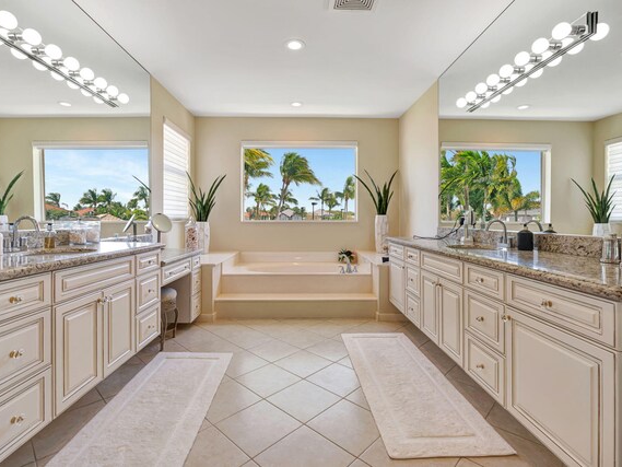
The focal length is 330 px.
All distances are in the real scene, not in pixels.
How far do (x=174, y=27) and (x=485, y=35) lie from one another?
2.35m

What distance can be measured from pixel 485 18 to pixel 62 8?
287 centimetres

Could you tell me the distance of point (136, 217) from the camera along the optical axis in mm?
2907

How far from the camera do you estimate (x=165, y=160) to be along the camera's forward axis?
3495 mm

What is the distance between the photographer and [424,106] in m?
3.67

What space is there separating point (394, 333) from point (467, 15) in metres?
2.59

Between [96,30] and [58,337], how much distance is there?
2222mm

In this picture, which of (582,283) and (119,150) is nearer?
(582,283)

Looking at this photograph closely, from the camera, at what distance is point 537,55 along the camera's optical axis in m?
2.15

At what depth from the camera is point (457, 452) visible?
1509mm

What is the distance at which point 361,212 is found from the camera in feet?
15.2

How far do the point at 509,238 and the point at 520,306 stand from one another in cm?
101

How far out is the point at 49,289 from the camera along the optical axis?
1405 mm

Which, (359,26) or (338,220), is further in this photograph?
(338,220)

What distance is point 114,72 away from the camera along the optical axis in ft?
8.75

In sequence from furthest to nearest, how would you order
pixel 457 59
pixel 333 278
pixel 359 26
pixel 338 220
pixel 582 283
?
1. pixel 338 220
2. pixel 333 278
3. pixel 457 59
4. pixel 359 26
5. pixel 582 283

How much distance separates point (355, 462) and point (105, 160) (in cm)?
257

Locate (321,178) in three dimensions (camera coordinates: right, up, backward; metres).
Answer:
(0.16, 0.79, -4.76)

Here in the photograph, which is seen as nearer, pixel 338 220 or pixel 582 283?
pixel 582 283

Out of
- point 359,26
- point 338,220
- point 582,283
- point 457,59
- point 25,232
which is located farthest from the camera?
point 338,220

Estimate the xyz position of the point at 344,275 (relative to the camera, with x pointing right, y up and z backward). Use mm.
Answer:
(378, -466, -3698)

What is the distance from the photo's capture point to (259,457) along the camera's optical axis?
1464 mm

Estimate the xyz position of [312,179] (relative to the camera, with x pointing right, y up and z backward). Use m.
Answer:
(0.01, 0.77, -4.75)
